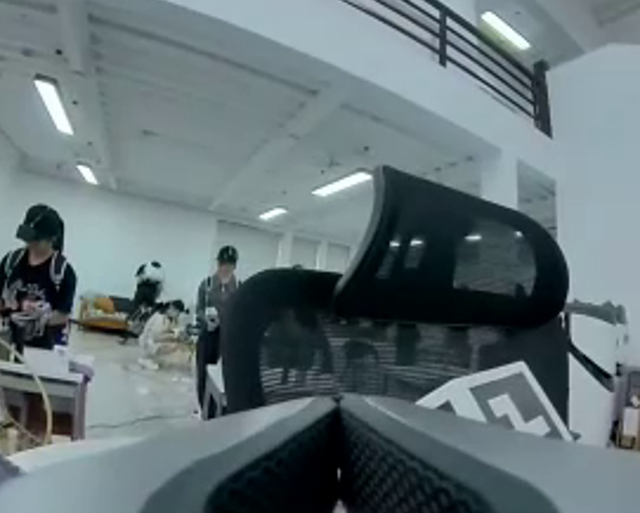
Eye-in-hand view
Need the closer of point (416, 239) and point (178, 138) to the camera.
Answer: point (416, 239)
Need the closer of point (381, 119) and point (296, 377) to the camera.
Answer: point (296, 377)
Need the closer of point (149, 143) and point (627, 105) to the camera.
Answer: point (627, 105)
